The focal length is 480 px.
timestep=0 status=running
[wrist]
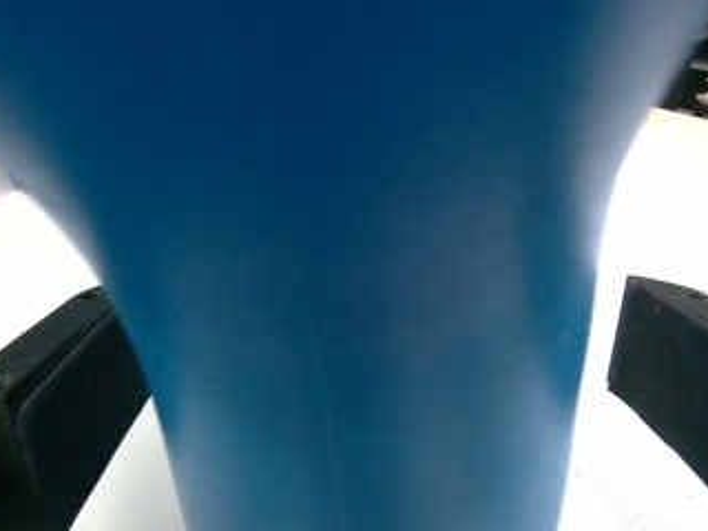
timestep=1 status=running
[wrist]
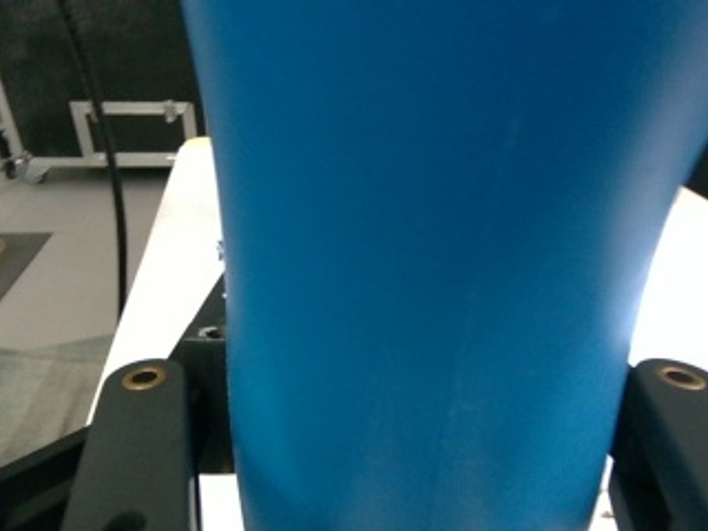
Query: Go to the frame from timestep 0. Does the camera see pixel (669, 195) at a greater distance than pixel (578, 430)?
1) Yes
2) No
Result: 1
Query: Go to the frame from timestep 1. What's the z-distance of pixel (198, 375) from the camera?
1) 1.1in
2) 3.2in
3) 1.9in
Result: 2
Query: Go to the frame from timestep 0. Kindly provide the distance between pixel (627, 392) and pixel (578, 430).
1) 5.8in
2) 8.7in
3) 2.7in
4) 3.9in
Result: 3
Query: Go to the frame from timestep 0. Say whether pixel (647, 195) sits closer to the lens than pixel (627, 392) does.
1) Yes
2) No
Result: 2
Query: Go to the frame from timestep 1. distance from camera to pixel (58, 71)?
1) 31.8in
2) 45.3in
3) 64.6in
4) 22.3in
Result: 3
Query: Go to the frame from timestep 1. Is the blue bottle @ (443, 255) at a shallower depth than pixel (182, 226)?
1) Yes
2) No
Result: 1
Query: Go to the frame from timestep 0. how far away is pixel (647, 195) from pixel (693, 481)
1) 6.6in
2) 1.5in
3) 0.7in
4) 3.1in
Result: 1
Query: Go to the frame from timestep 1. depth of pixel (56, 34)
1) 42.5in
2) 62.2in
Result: 2
